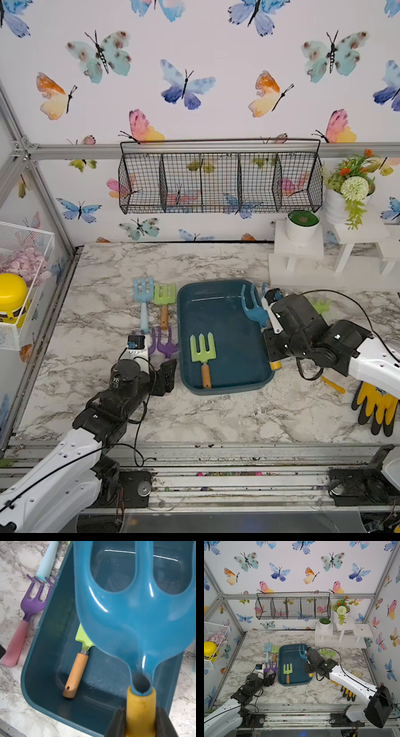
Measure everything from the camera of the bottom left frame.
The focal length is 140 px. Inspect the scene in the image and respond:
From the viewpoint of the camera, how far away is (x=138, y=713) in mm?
74

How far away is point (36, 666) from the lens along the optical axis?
0.278m

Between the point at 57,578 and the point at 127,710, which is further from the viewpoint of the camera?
the point at 57,578

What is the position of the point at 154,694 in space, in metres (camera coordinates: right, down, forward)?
(0.034, 0.032, 0.076)

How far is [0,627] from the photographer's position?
1.371ft

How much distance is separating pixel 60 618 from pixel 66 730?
20.8cm

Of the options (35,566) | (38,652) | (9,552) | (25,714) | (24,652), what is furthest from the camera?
(9,552)

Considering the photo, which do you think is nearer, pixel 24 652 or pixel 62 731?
pixel 62 731

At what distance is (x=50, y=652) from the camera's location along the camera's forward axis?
29.8 centimetres

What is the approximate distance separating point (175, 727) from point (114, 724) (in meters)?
0.209

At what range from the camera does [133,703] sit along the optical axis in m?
0.076

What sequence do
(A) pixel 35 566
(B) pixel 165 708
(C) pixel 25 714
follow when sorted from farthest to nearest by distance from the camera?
(A) pixel 35 566
(C) pixel 25 714
(B) pixel 165 708

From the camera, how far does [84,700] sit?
27.3 cm

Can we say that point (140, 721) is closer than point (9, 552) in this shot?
Yes

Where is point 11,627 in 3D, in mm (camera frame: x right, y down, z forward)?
(-200, -25, 404)

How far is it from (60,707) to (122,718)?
189 mm

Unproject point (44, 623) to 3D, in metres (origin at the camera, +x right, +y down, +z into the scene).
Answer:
(-0.089, -0.025, 0.276)

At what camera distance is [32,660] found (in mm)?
271

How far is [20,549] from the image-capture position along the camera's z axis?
0.451 meters

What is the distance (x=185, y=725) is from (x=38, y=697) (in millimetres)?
252

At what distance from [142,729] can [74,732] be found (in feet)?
0.842

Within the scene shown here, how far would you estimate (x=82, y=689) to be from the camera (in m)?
0.289

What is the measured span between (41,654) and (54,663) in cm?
3.7
